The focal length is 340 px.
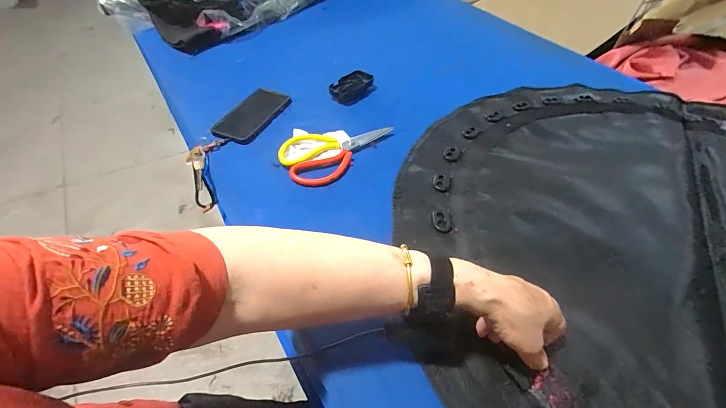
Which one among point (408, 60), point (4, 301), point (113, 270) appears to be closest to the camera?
point (4, 301)

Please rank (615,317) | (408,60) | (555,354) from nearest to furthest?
(555,354) → (615,317) → (408,60)

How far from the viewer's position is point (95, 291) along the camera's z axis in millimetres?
203

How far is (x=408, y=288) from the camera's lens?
0.302 meters

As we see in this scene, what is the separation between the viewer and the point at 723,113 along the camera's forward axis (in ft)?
2.457

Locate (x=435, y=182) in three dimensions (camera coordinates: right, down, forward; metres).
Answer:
(0.118, -0.034, 0.556)

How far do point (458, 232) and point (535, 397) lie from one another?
217 mm

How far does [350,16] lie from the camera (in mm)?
1087

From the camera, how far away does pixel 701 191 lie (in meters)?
0.569

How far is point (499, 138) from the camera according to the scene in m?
0.651

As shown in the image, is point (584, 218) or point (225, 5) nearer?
point (584, 218)

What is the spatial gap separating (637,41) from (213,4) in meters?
1.525

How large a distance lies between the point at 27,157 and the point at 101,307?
199.5 centimetres

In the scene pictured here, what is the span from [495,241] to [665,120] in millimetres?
569

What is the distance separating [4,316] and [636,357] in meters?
0.547

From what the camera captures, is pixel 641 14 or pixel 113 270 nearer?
pixel 113 270

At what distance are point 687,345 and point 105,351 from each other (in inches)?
22.44

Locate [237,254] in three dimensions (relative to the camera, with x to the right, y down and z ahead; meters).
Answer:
(-0.102, 0.041, 0.278)

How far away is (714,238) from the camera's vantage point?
19.96 inches

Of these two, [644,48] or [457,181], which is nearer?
[457,181]

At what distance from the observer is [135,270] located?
22.2cm

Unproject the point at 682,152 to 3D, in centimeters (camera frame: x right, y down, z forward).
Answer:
(60.1, -9.8, 64.3)

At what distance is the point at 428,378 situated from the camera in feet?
1.191
